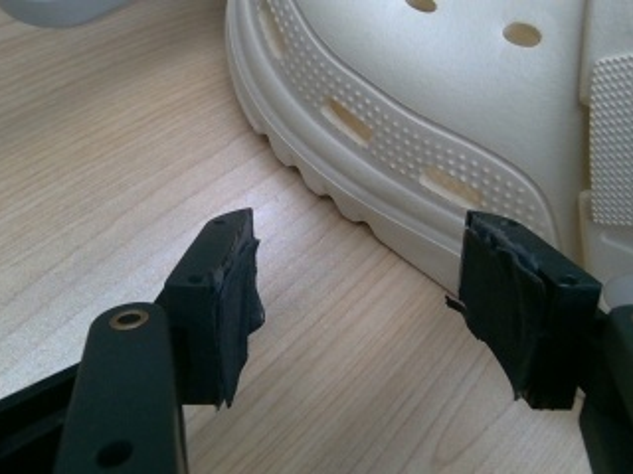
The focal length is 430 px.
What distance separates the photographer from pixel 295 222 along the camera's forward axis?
0.499 ft

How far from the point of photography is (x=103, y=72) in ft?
0.515

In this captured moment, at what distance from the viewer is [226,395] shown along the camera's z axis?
7.7 cm

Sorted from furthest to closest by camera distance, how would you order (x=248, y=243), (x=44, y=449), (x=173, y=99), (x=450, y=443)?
(x=173, y=99) > (x=450, y=443) > (x=248, y=243) > (x=44, y=449)

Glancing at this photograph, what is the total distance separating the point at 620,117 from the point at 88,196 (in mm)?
150

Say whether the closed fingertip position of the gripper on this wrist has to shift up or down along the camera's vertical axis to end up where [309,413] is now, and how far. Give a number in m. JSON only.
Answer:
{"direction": "down", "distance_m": 0.052}

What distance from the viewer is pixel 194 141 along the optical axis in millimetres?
155

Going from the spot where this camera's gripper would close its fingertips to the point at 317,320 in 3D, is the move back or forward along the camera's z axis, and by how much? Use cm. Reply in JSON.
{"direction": "forward", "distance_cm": 3.0}

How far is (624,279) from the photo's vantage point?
10.8 centimetres

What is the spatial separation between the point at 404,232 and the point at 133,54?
4.78 inches

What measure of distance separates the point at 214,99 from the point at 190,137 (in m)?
0.019

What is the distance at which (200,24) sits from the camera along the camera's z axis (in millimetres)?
173

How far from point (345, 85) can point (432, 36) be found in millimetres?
27

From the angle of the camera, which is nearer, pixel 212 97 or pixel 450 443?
pixel 450 443

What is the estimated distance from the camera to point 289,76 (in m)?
0.136

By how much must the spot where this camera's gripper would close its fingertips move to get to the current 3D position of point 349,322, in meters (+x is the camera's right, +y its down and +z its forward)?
(0.001, 0.027, 0.032)

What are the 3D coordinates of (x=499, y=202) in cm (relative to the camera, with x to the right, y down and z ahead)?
(5.2, -1.0, 12.1)

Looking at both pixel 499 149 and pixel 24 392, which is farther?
pixel 499 149

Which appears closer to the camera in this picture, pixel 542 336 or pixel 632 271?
pixel 542 336

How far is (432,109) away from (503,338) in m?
0.064

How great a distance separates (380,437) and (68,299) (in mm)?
105

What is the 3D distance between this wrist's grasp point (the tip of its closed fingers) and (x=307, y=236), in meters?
0.042

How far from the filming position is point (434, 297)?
0.153 metres

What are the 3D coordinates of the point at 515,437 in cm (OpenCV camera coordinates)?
(6.6, 6.7, 14.2)

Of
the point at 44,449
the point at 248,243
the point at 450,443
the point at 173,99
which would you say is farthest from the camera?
the point at 173,99

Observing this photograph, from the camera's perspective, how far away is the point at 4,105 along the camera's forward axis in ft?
0.477

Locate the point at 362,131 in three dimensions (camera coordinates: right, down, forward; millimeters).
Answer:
(14, -33, 132)
